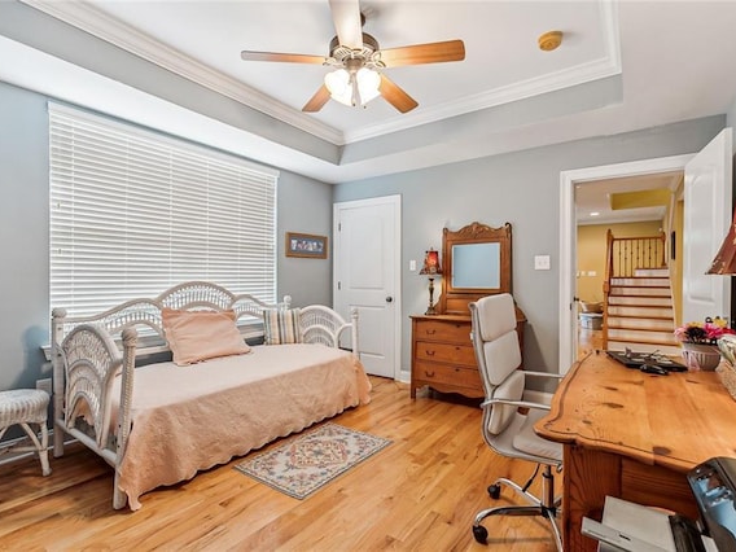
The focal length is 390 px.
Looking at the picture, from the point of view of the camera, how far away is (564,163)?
3402mm

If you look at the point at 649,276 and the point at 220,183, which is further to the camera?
the point at 649,276

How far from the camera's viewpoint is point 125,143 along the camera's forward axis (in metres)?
2.96

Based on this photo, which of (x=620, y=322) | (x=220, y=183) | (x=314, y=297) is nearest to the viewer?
(x=220, y=183)

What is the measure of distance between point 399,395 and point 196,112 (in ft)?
9.90

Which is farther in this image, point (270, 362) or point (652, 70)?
point (270, 362)

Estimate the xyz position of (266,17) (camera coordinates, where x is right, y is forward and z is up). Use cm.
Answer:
(-59, 222, 148)

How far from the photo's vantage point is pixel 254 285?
3972 mm

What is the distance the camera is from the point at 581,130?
312 centimetres

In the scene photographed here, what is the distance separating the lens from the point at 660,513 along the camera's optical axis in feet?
2.84

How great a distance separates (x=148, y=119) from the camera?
2.93 meters

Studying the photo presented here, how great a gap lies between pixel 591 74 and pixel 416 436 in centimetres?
287

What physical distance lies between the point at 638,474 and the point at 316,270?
3958 mm

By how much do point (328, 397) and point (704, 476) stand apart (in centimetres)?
262

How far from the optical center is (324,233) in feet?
15.6

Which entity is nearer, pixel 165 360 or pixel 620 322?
pixel 165 360

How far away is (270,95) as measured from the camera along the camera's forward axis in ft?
10.4

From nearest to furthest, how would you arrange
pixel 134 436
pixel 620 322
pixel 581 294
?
pixel 134 436 → pixel 620 322 → pixel 581 294

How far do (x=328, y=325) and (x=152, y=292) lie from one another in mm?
1611

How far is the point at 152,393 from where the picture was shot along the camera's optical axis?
87.3 inches

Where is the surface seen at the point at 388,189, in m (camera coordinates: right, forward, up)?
(0.23, 4.42, 0.98)

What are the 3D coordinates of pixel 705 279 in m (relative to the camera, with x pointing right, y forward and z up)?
(2.01, 2.33, -0.02)

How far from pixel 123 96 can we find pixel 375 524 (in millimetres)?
2975
